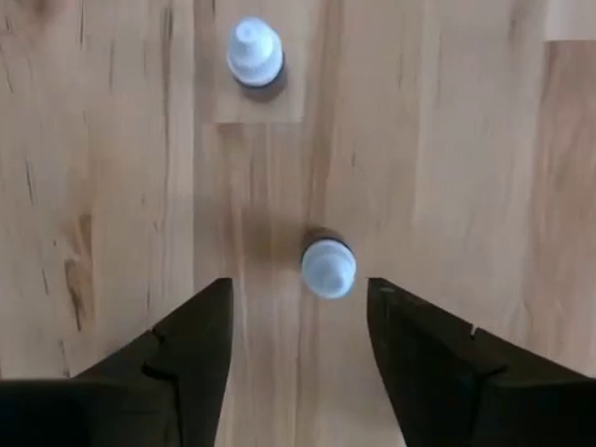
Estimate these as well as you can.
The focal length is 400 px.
### What's the range from the camera to point <287, 117> in cm? Round it.
16

### camera to point <127, 195> distance pls
Answer in cm. Round it.
16

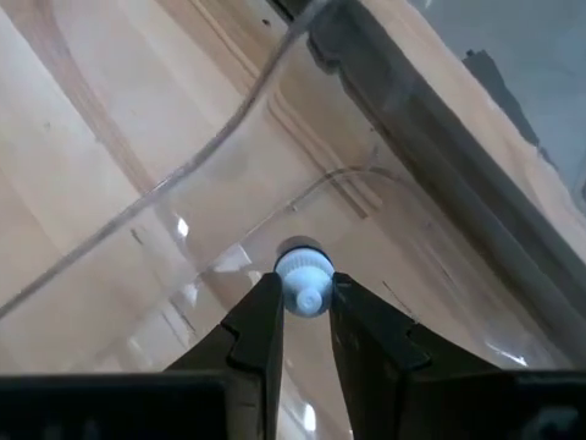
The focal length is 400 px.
### What's the range from the camera to point <281, 188> in cm? Round it.
16

### camera to point <475, 84> distance pls
Answer in cm. Round it.
16

